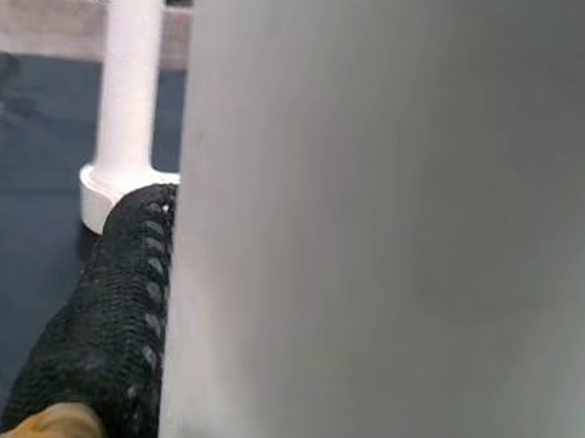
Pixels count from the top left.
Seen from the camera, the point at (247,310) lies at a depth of 6.5 centimetres.
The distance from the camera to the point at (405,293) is 6.2 centimetres.
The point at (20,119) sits 49.5 centimetres from the camera.
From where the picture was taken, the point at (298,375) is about 6.5 centimetres away.
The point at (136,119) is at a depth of 33.5 centimetres.
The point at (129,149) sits 34.2 centimetres from the camera.
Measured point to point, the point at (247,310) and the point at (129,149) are 29.8 centimetres apart.
